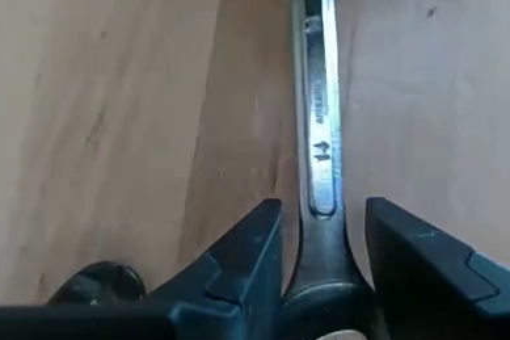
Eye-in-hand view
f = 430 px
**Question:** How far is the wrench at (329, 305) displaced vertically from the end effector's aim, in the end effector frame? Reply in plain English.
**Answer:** Jog 17 millimetres down.

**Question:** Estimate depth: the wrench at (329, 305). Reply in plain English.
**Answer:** That's 102 millimetres.

